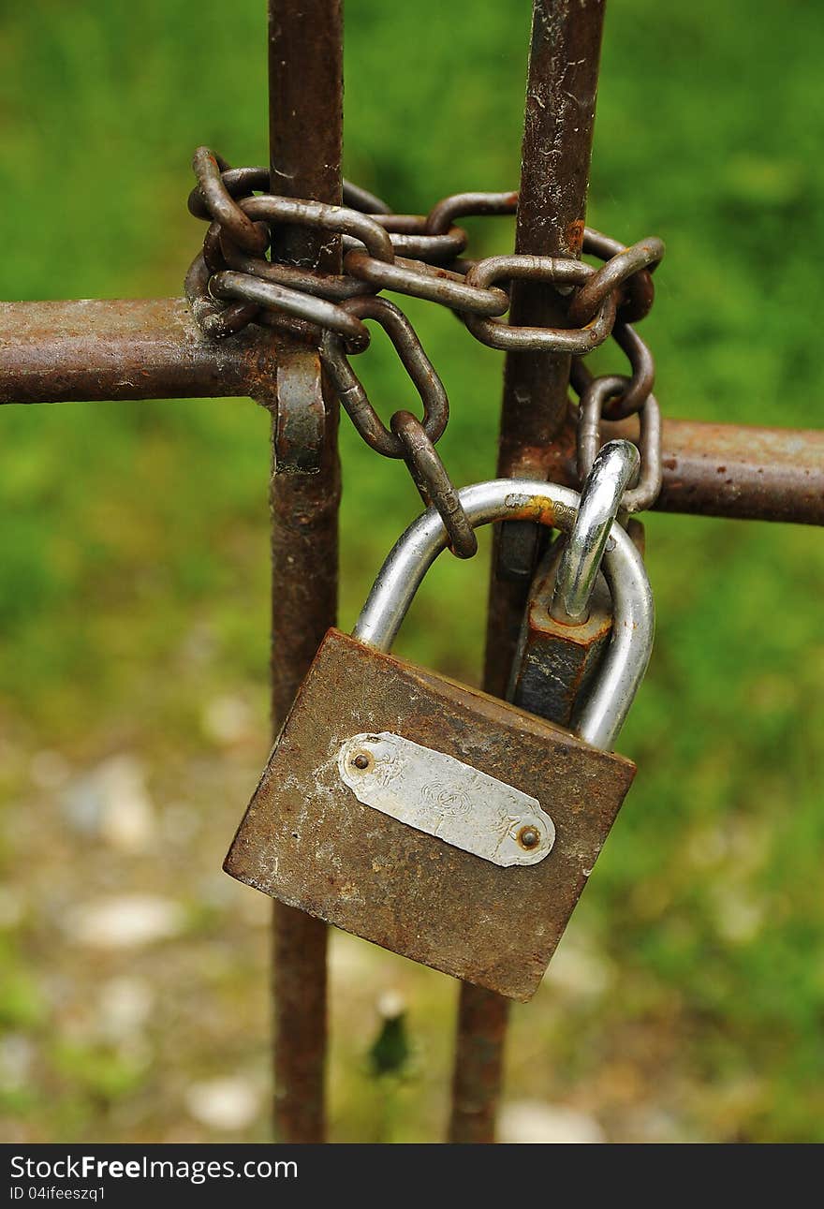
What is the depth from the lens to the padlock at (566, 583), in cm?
68.7
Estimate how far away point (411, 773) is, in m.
0.693
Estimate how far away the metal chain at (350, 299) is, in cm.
66.4
